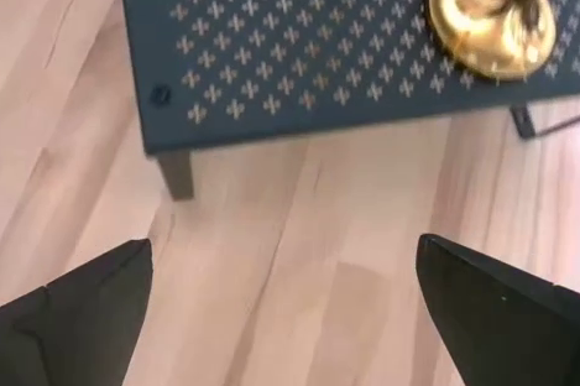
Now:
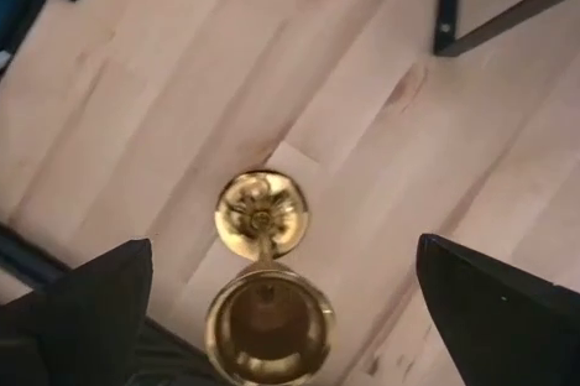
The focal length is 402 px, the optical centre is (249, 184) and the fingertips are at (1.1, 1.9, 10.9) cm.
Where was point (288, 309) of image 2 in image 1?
out of view
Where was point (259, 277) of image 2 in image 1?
out of view
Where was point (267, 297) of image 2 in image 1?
out of view
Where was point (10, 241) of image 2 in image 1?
out of view
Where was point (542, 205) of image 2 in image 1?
[320, 316]
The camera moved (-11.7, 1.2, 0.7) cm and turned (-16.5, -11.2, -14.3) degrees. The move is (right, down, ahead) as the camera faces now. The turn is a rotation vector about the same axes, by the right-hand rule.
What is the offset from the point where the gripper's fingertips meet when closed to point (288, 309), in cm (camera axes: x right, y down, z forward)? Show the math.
Same point in image 1: out of view, so can't triangulate
Depth ≈ 10.9 cm
Right of the camera = (x - centre x) × depth / focal length = (288 - 249) × 10.9 / 402 = 1.1 cm
Down from the camera = (y - centre y) × depth / focal length = (309 - 184) × 10.9 / 402 = 3.4 cm
Offset = (right, down, depth) - fingertips = (1.1, 3.4, 10.9) - (1.1, 1.9, 10.9) = (0.0, 1.5, 0.0) cm
Is that point where the fingertips would close? maybe
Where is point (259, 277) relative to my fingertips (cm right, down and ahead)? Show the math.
Same point in image 1: out of view, so can't triangulate
Depth ≈ 10.5 cm
Right of the camera = (x - centre x) × depth / focal length = (259 - 249) × 10.5 / 402 = 0.3 cm
Down from the camera = (y - centre y) × depth / focal length = (277 - 184) × 10.5 / 402 = 2.4 cm
Offset = (right, down, depth) - fingertips = (0.3, 2.4, 10.5) - (1.1, 1.9, 10.9) = (-0.8, 0.5, -0.4) cm
Is that point where the fingertips would close? yes
